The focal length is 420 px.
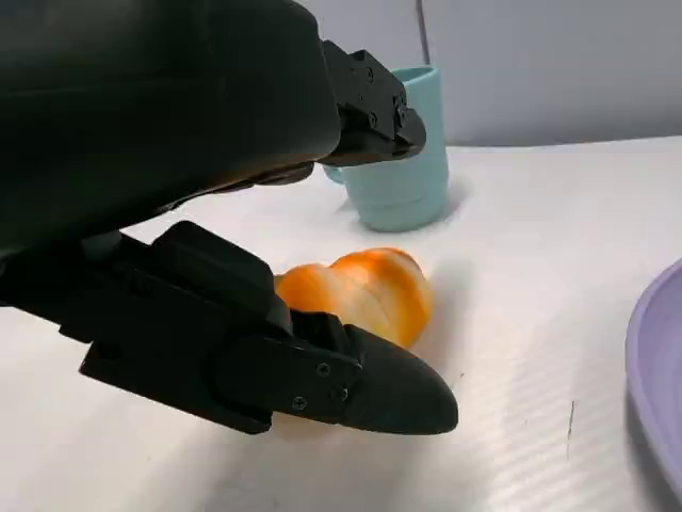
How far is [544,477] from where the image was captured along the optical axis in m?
0.13

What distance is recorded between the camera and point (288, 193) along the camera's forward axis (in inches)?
17.09

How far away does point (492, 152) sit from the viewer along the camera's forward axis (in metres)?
0.40

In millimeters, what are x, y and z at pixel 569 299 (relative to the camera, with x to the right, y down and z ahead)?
(103, 19, 193)

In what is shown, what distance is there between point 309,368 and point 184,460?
0.365 feet

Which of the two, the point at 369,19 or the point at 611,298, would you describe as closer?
the point at 611,298

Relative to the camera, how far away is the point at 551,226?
0.832 feet

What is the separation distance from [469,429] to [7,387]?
0.26m

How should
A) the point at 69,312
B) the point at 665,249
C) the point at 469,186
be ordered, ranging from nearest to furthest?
the point at 69,312 → the point at 665,249 → the point at 469,186

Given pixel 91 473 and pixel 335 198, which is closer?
pixel 91 473

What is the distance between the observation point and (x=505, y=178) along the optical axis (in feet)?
1.10

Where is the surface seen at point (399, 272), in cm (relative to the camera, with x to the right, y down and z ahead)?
(2.2, 0.6, 18.0)

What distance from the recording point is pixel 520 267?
8.84 inches

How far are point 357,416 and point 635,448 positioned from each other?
9.5 centimetres

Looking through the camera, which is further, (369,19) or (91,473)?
(369,19)

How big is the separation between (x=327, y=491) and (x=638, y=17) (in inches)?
15.36

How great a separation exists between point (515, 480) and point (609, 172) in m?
0.26

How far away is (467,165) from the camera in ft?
1.25

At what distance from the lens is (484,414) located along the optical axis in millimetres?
151

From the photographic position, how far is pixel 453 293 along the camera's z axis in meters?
0.22

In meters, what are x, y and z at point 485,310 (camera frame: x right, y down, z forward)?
(0.066, 0.026, 0.201)

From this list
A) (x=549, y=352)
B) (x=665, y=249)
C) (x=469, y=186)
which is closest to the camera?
(x=549, y=352)
